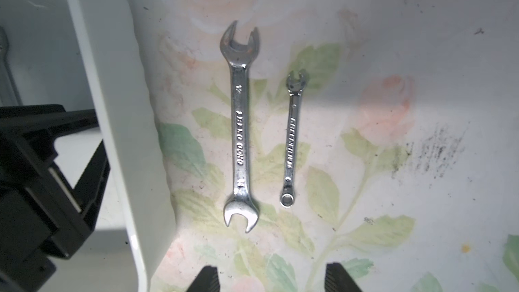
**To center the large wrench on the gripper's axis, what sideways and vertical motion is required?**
2.0 cm to the left / 1.6 cm up

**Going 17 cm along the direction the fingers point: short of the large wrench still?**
no

